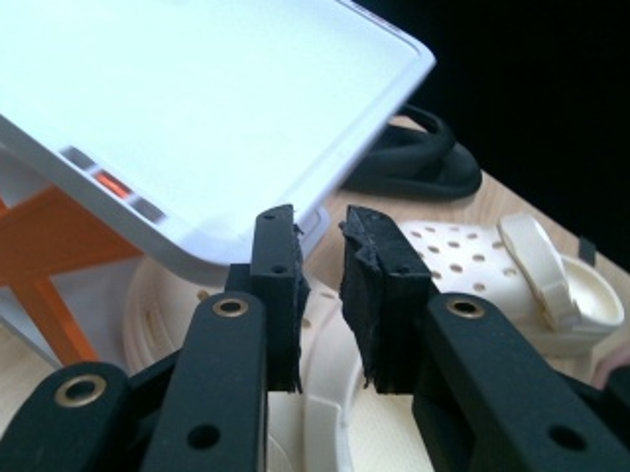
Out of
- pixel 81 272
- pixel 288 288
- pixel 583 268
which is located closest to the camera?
pixel 288 288

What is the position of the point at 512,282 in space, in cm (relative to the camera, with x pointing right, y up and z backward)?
(14.5, -3.4, -32.8)

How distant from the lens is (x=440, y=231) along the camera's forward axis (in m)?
0.355

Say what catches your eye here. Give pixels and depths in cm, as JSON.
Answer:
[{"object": "clog", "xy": [499, 266], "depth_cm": 33.2}]

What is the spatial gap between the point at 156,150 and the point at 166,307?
0.134 meters

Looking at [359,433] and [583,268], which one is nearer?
[359,433]

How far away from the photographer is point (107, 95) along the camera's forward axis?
0.468ft

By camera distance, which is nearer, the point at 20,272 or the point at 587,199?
the point at 20,272

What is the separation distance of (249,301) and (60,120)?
100mm

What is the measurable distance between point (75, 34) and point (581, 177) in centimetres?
81.4

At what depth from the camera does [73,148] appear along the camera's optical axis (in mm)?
121

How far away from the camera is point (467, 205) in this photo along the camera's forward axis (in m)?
0.513

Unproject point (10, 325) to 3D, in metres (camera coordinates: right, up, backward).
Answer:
(-0.176, -0.052, -0.231)

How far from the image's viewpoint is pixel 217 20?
20.5cm

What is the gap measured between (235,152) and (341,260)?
239 millimetres

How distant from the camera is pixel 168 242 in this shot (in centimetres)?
11.5

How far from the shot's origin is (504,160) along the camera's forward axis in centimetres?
81.2

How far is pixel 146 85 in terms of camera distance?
0.508 feet
